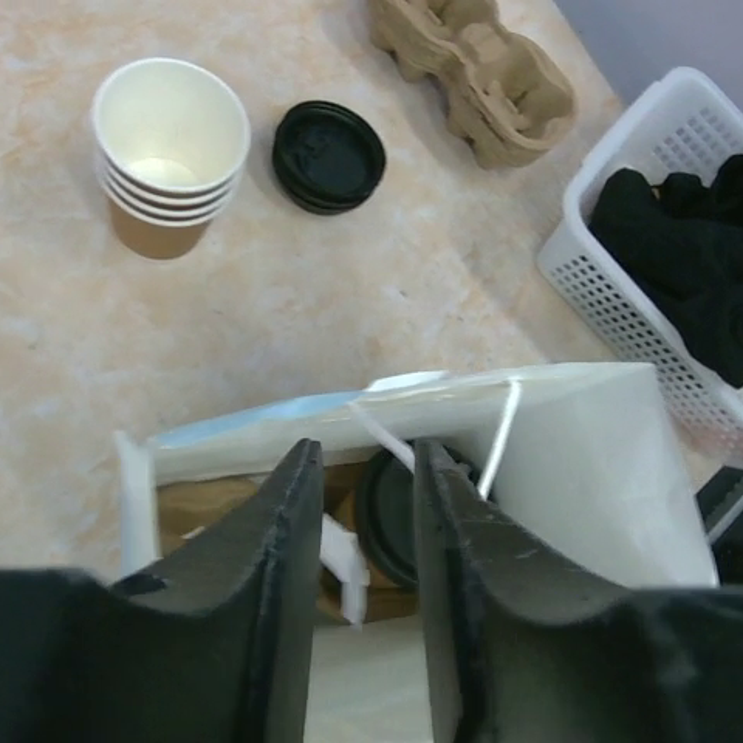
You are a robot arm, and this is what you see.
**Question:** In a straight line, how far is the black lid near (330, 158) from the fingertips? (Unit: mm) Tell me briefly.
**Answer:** Approximately 444 mm.

